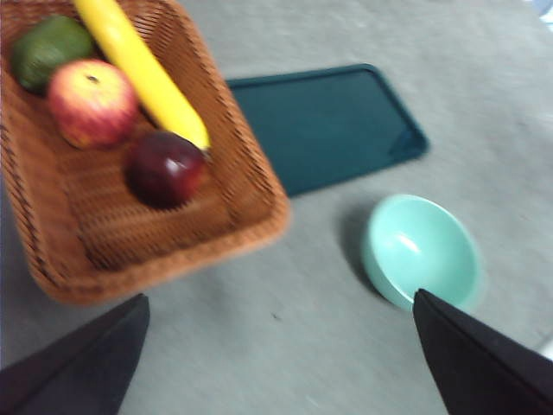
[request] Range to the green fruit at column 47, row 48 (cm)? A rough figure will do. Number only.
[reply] 34
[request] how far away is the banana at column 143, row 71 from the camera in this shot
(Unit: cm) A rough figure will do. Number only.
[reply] 36
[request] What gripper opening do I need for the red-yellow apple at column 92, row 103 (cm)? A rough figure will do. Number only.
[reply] 7
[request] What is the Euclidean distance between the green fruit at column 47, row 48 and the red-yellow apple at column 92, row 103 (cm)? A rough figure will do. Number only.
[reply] 8
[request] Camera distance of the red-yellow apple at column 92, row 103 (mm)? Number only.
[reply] 310
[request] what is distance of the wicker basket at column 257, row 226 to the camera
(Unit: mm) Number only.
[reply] 326
